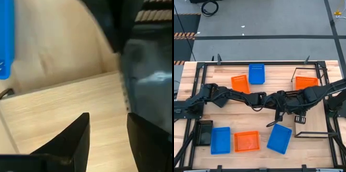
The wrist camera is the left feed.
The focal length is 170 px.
Query: Check: point (64, 13) nearer than 20 cm to camera?
A) No
B) Yes
Result: A
Query: Report the point-to-point distance between point (86, 41) and point (68, 32).
A) 4.8 cm
B) 1.8 cm
C) 1.1 cm
D) 3.0 cm
Result: D
Query: How far is point (86, 41) from where the picture was taken?
A) 25.5 cm
B) 15.3 cm
C) 9.2 cm
D) 5.5 cm
Result: A
Query: From this vantage point, how far off is point (68, 32)?
A) 25.0 cm
B) 73.1 cm
C) 42.8 cm
Result: A
Query: Identify the one closer to the camera: point (102, 14) or point (47, 46).
A) point (102, 14)
B) point (47, 46)
Result: A
Query: Tell me how far into the scene point (80, 151) sits, measured from the camera.
A) 7.0 cm
B) 14.7 cm
C) 10.1 cm
Result: A
Query: depth of point (56, 100)
A) 108.2 cm
B) 38.7 cm
C) 64.7 cm
D) 23.2 cm
Result: D
